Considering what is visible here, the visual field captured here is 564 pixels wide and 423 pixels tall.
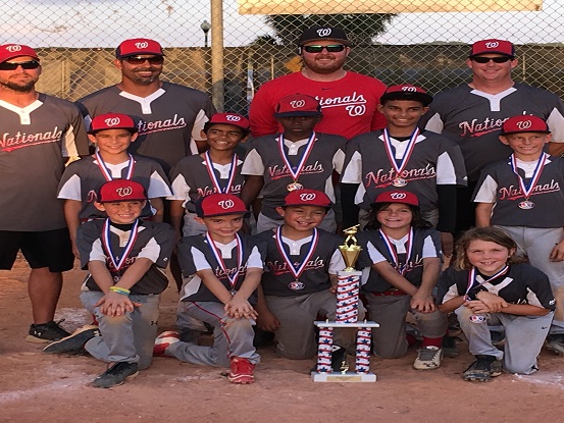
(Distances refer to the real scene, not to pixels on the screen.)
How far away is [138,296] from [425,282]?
1.61m

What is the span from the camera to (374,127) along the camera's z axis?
6298 mm

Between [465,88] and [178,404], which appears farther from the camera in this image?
[465,88]

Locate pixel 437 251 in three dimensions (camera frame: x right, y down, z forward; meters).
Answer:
(0.88, 0.23, 5.72)

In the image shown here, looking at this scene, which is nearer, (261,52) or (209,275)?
(209,275)

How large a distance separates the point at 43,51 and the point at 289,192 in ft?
15.9

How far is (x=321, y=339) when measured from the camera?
529 cm

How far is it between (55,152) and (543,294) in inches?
113

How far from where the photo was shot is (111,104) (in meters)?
6.19

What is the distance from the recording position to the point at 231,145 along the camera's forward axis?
6.05 meters

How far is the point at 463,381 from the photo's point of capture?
5204mm

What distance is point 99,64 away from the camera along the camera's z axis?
32.6ft

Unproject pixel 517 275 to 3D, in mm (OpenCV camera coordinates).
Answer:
(1266, 345, 5406)

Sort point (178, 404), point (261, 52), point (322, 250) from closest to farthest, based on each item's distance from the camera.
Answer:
point (178, 404), point (322, 250), point (261, 52)

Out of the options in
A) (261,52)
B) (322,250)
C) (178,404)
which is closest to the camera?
(178,404)

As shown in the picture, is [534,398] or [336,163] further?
[336,163]

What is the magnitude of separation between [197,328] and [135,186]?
99 cm

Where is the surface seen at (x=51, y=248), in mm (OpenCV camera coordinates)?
(-1361, 217, 5914)

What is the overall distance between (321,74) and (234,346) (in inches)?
74.4

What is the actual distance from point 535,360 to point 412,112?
60.9 inches

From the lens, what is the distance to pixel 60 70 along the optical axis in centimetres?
993

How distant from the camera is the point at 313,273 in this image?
573 centimetres

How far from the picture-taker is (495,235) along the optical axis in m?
5.44
